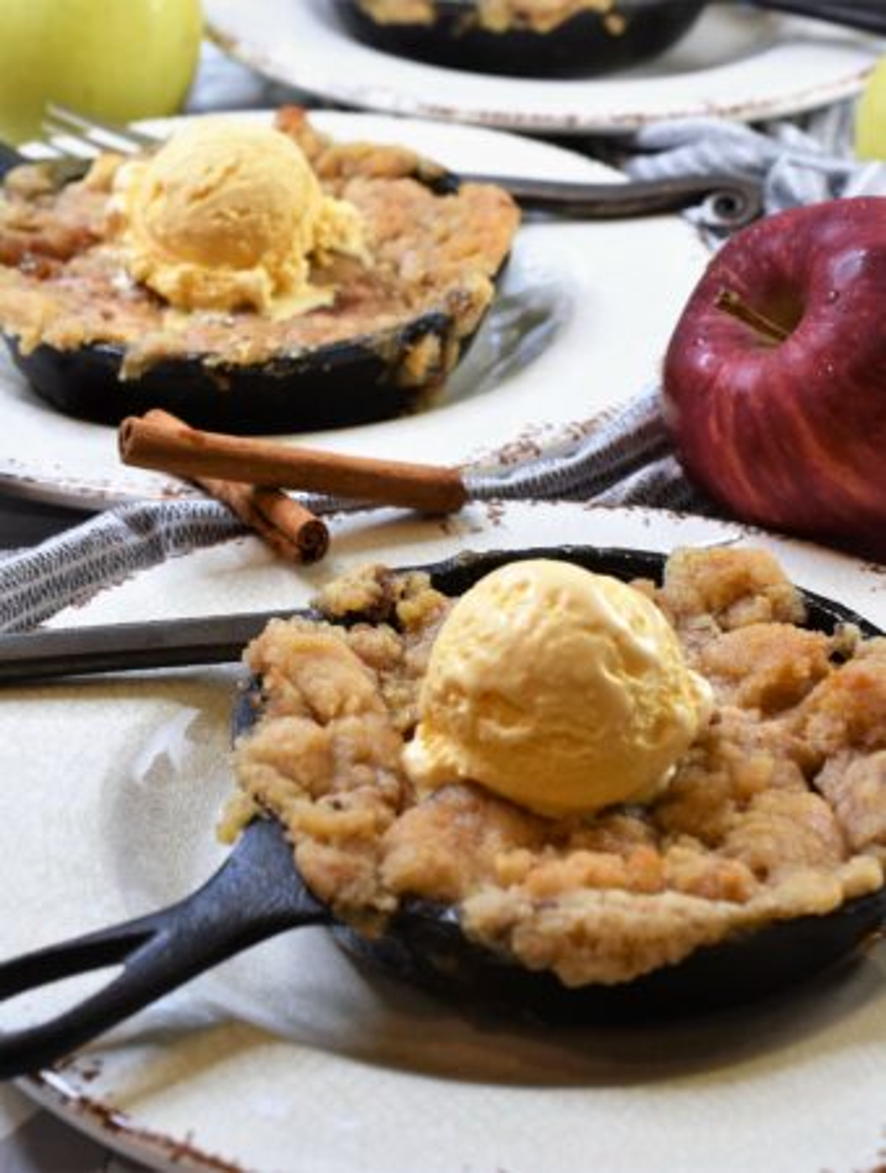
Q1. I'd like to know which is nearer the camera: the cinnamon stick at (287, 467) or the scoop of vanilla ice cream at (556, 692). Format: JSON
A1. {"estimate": "scoop of vanilla ice cream"}

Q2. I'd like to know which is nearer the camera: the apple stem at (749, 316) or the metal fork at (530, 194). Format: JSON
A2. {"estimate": "apple stem"}

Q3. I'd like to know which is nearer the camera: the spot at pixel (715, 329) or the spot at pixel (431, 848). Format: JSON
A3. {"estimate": "spot at pixel (431, 848)"}

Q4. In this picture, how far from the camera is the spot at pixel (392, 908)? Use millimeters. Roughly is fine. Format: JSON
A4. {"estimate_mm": 458}

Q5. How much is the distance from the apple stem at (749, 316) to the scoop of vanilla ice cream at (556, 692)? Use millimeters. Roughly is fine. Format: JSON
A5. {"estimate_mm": 177}

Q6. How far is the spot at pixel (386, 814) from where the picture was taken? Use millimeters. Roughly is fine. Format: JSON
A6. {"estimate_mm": 477}

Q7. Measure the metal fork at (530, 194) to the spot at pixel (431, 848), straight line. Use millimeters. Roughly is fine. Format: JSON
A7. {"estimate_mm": 345}

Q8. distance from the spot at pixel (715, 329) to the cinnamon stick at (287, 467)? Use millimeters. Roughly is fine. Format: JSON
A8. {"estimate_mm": 106}

